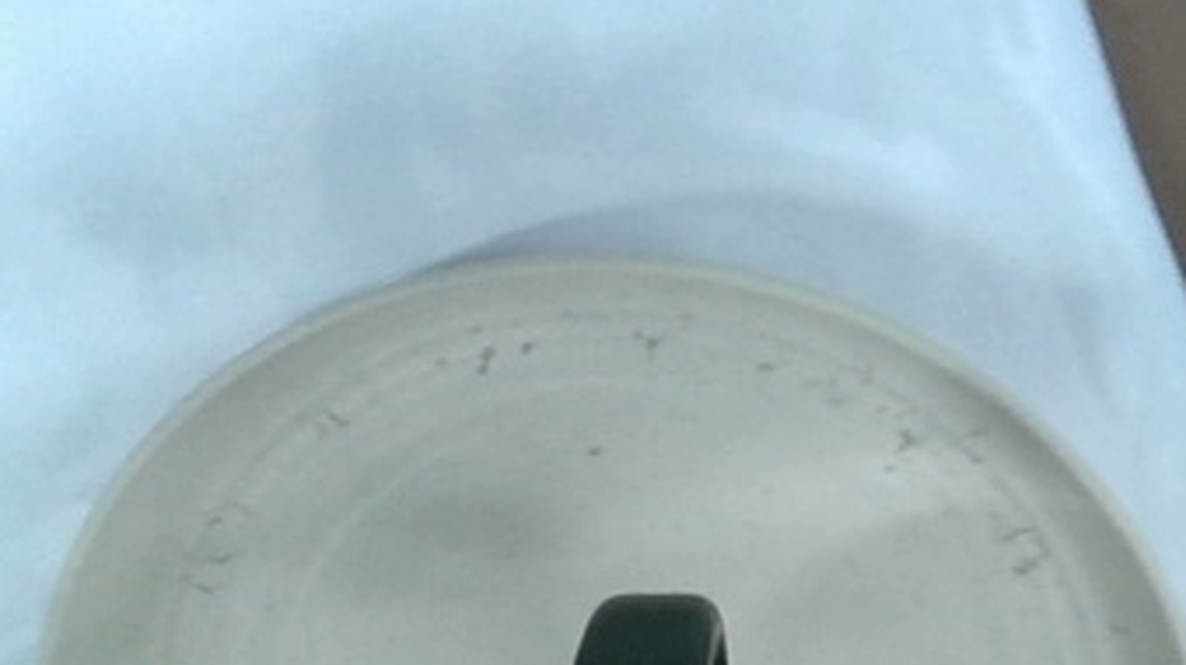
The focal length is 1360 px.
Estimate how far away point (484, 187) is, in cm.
25.0
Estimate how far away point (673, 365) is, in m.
0.25
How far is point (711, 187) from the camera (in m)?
0.25
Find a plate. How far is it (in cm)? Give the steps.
Position in the image: (337, 586)
Opposite edges: (46, 631), (1169, 622)
Span in the image = sqrt((1169 - 46)^2 + (631 - 622)^2) = 1123 px
True span: about 21.7 cm
Distance from the camera = focal length * true span / span in the image = 1360 * 21.7 / 1123 = 26.3 cm
